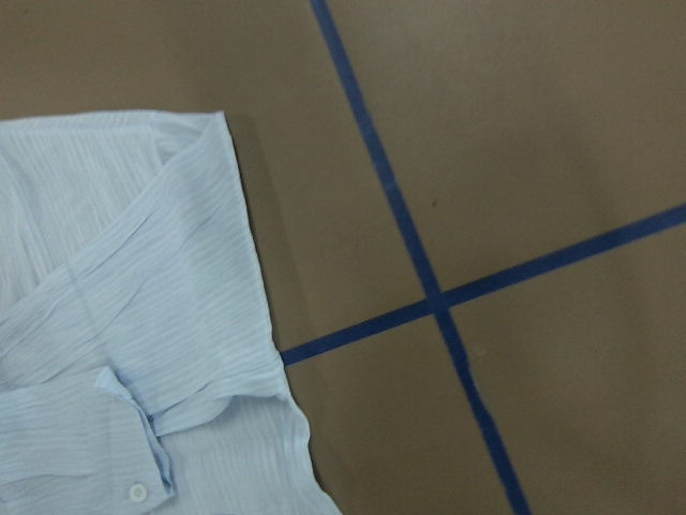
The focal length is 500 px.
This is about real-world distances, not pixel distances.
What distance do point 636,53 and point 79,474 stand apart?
1.487 ft

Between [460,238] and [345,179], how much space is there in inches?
3.17

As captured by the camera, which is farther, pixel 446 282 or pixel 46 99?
pixel 46 99

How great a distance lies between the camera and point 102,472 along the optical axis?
352mm

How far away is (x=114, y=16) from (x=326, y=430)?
0.33 metres

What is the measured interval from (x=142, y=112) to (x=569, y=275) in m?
0.30

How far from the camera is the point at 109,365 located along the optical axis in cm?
35.3

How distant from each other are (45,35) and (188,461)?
1.095 ft

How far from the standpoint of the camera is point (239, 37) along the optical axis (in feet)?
1.10

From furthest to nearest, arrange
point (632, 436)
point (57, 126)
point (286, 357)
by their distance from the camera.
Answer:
point (57, 126) → point (286, 357) → point (632, 436)

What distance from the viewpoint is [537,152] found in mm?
286

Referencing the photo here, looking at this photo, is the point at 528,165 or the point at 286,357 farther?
the point at 286,357

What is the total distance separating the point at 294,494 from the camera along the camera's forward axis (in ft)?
1.03

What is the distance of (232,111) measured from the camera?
33.6 centimetres

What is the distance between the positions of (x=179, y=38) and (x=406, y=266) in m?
0.23

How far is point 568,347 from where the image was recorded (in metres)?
0.28

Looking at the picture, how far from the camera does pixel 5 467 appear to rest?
0.37 m

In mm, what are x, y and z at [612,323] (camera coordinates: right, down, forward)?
(149, 38, 275)

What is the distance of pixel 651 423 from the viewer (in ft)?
0.88

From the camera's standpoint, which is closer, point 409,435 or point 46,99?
point 409,435

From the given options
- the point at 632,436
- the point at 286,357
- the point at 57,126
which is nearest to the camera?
the point at 632,436

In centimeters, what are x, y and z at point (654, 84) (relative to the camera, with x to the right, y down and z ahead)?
(17.1, -9.5, 27.2)

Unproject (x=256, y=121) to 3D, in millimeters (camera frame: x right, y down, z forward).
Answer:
(-59, -90, 331)
